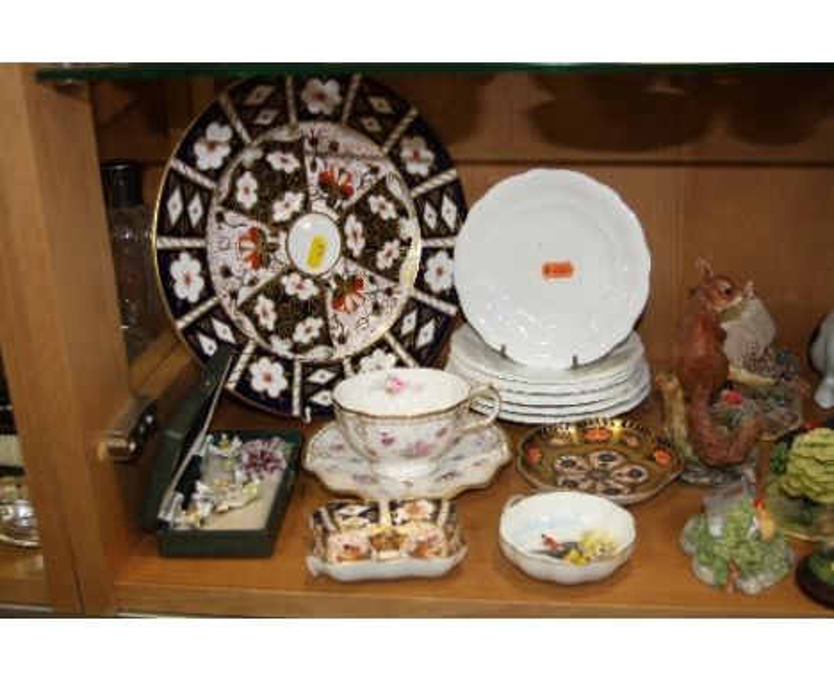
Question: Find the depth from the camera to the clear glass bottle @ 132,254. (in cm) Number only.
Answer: 119.8

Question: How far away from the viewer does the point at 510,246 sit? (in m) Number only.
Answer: 1.204

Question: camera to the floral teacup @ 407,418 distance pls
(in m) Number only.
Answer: 1.077

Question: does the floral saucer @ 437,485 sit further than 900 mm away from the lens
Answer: yep

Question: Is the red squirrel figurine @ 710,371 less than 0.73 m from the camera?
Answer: nope

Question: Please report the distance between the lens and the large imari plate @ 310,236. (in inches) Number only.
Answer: 47.2

